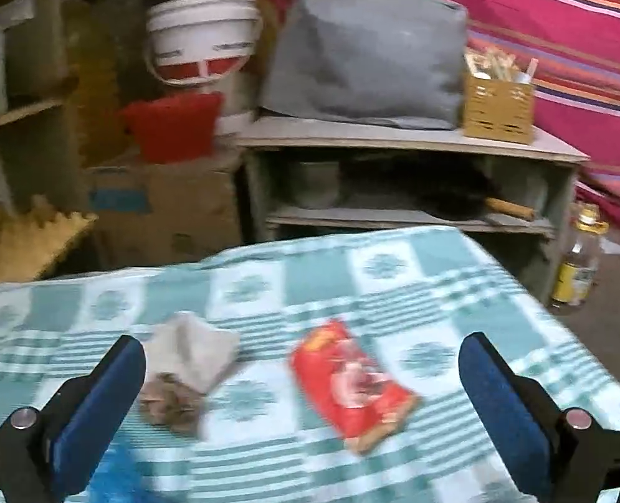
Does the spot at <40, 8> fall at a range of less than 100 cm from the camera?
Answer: yes
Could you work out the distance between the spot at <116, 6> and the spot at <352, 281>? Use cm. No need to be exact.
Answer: roughly 100 cm
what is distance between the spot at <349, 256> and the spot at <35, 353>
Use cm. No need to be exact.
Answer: 37 cm
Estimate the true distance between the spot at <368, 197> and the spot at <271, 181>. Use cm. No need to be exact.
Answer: 25 cm or so.
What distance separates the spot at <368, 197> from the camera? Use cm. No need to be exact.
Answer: The spot at <368, 197> sits about 96 cm away.
